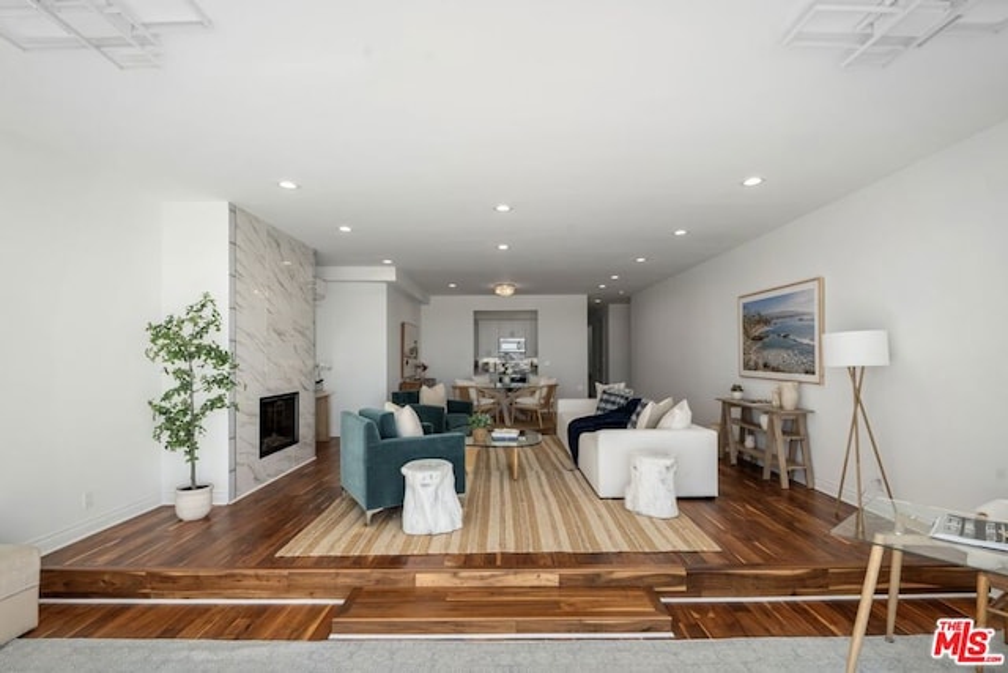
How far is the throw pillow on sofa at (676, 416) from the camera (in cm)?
448.8
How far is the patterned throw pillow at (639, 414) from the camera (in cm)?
498.0
